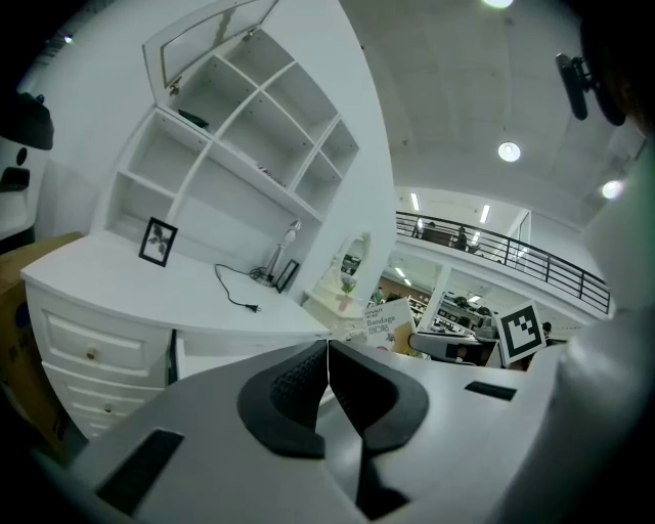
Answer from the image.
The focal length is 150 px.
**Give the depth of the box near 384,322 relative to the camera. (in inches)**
~9.2in

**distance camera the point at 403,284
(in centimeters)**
~464.5cm

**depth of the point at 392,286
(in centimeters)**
~482.9cm

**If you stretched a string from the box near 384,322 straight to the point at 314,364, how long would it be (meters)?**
~0.183m

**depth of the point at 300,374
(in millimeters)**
~73mm

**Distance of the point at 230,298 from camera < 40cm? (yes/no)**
no

